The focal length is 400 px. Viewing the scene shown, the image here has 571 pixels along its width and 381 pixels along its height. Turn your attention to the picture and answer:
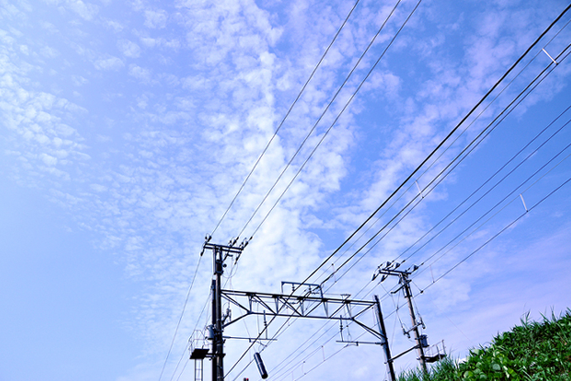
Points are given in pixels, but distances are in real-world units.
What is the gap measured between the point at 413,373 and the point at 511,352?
2.70m

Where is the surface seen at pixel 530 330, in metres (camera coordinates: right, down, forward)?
(4.24, 2.44, 6.97)

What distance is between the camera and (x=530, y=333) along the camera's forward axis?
685cm

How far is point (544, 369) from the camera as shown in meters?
5.80

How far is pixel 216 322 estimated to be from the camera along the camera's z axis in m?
16.9

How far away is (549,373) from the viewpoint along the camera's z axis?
18.6 feet

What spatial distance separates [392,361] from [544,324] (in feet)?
45.7

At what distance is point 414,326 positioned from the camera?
22168 mm

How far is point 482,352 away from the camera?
7216 mm

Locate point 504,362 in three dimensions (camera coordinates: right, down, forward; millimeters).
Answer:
(3373, 2664, 6190)

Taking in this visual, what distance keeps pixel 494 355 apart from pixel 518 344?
0.60 metres

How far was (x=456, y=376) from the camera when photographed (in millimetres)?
7080

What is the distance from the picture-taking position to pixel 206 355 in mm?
18501

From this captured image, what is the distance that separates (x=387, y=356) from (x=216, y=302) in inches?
352

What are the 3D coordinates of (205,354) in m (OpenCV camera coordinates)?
(-3.83, 7.86, 19.03)

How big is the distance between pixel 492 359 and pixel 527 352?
0.58 m

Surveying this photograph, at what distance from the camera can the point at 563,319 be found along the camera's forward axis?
264 inches

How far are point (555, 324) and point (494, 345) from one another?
3.43 feet
